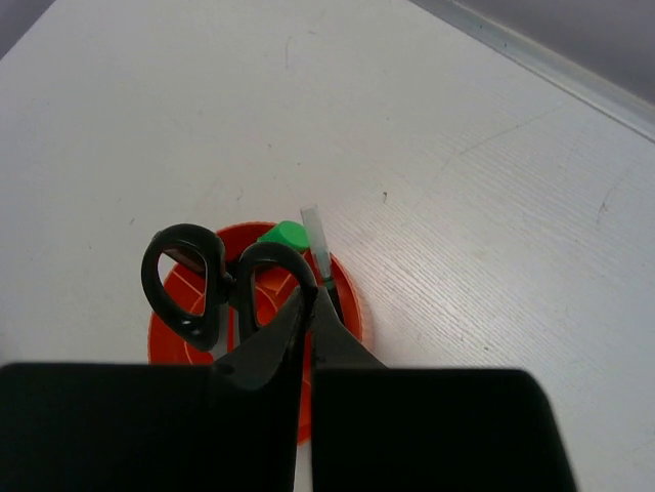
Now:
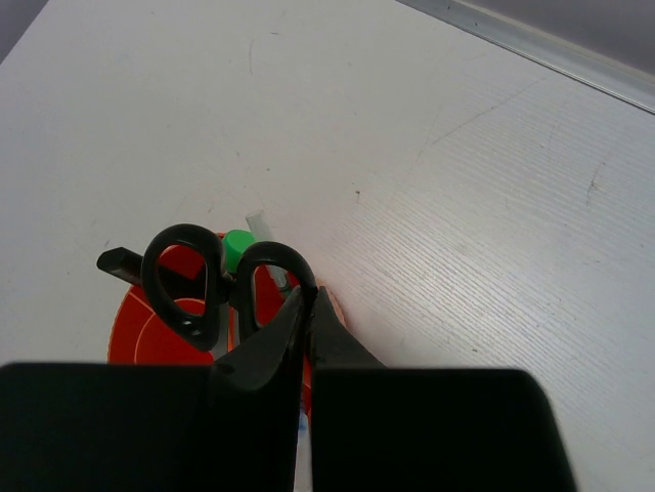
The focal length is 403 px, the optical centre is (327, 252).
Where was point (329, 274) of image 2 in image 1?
[353, 268]
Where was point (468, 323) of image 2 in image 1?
[481, 323]
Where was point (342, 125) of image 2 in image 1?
[373, 128]
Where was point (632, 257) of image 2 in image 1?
[634, 274]
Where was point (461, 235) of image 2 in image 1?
[480, 241]
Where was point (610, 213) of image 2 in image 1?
[617, 233]
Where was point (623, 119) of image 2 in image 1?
[635, 148]
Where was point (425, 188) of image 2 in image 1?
[449, 195]
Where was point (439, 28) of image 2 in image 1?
[472, 45]
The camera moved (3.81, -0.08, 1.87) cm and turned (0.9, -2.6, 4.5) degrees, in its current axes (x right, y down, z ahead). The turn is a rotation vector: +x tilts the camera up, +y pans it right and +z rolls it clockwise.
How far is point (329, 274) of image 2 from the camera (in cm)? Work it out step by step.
Match in image 1: (353, 268)
Lens distortion: small
Corrected for the turn = (353, 268) rotated by (-0.9, 2.6, -4.5) degrees = (373, 272)
Shift in x = 373 - 329 = 44 px
Pixels from centre = 373 - 327 = 46 px
Depth = (focal length * move right - pixels from centre * move ahead) / shift = (403 * 3.81 - 46 * 1.87) / 44 = (1535.43 - 86.02) / 44 = 1449.41 / 44 = 32.9 cm
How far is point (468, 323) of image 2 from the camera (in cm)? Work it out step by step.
Match in image 1: (481, 323)
Lens distortion: small
Corrected for the turn = (481, 323) rotated by (-0.9, 2.6, -4.5) degrees = (508, 318)
Shift in x = 508 - 468 = 40 px
Pixels from centre = 508 - 327 = 181 px
Depth = (focal length * move right - pixels from centre * move ahead) / shift = (403 * 3.81 - 181 * 1.87) / 40 = (1535.43 - 338.47) / 40 = 1196.96 / 40 = 29.9 cm
